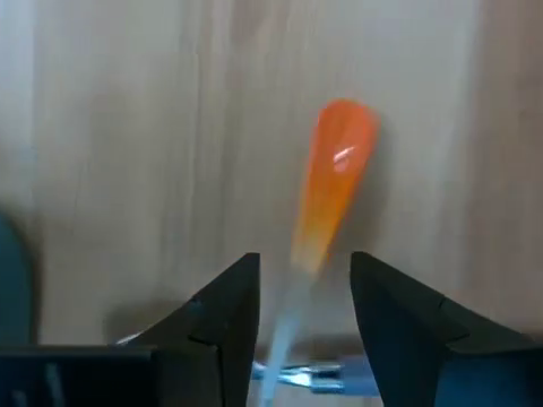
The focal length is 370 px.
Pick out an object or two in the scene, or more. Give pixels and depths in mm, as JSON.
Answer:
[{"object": "red-handled spoon", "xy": [332, 170], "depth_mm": 111}]

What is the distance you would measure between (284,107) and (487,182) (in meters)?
0.065

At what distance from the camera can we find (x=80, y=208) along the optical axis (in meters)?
0.124

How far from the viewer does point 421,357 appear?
2.59 inches

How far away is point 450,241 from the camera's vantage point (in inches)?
4.43

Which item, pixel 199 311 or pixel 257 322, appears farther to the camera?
pixel 257 322

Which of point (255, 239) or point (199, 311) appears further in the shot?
point (255, 239)

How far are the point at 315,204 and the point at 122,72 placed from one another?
0.073 meters

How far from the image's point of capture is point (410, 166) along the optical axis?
11.1 centimetres

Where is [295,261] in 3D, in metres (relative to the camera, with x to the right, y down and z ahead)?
(0.008, 0.019, 0.119)

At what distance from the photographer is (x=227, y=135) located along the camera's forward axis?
11.5cm

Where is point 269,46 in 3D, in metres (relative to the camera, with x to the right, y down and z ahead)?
(0.000, -0.047, 0.110)

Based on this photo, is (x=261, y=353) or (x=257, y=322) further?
(x=261, y=353)

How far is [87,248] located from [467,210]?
12.5cm

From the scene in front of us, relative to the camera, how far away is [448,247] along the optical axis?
0.113 m

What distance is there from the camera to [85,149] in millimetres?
121

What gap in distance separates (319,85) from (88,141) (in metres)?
0.076

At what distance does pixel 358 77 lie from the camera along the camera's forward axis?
108 mm
